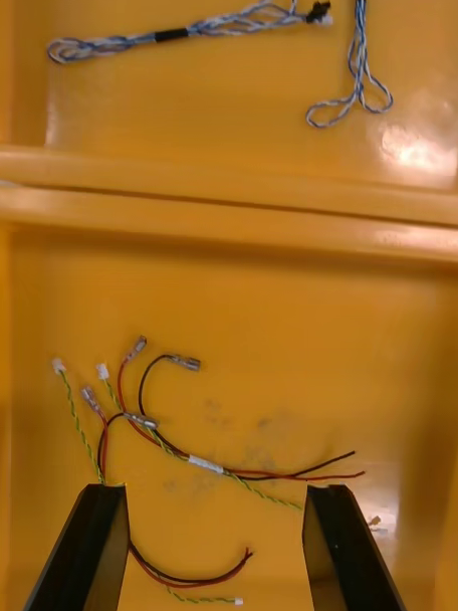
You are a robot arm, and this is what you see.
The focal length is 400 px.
I want to know how far the spot at (167,518) is from the camera. Use a full sentence.

The spot at (167,518) has a depth from the camera of 26.2 cm.

I want to know how far the spot at (128,334) is from the camera. Use a full sentence.

The spot at (128,334) has a depth from the camera of 24.2 cm.

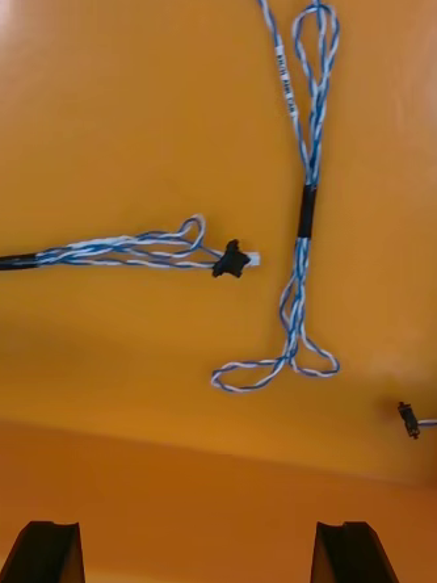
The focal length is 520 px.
I want to know how far the spot at (49,452) is from the camera. Use a full sentence.

The spot at (49,452) has a depth from the camera of 21.0 cm.

I want to know how far the spot at (270,407) is from the camera. Use a full sentence.

The spot at (270,407) has a depth from the camera of 22.0 cm.

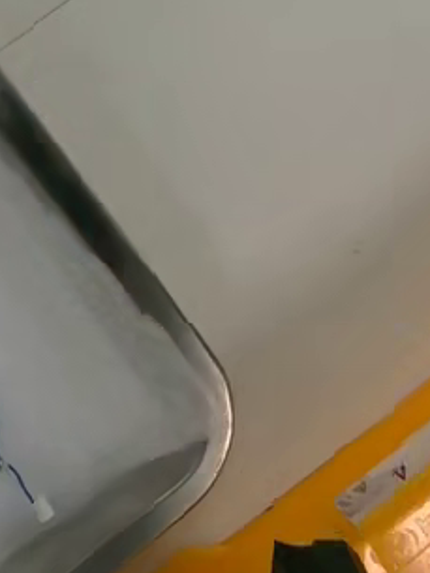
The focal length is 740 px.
I want to know how far the spot at (171,292) is from the camera. Use a full sentence.

The spot at (171,292) has a depth from the camera of 28.1 cm.

I want to know how far the spot at (344,504) is from the camera. Use a full sentence.

The spot at (344,504) has a depth from the camera of 28.6 cm.

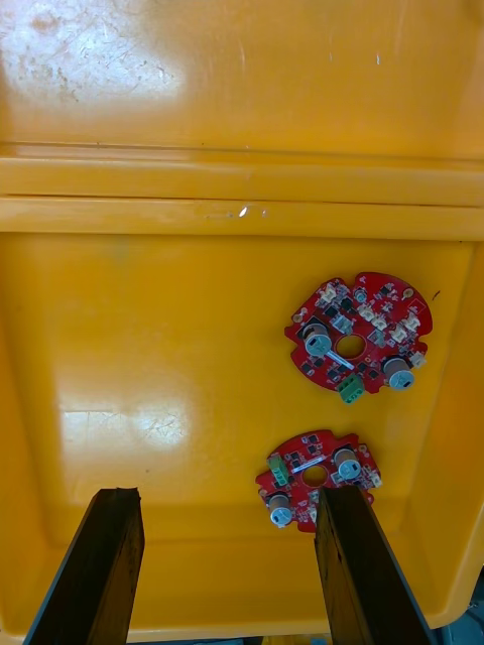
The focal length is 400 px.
I want to know how far the spot at (433,507) is from the camera. Use a full sentence.

The spot at (433,507) has a depth from the camera of 29.7 cm.

I want to know how far the spot at (219,88) is from the camera. Use a full sentence.

The spot at (219,88) has a depth from the camera of 20.9 cm.

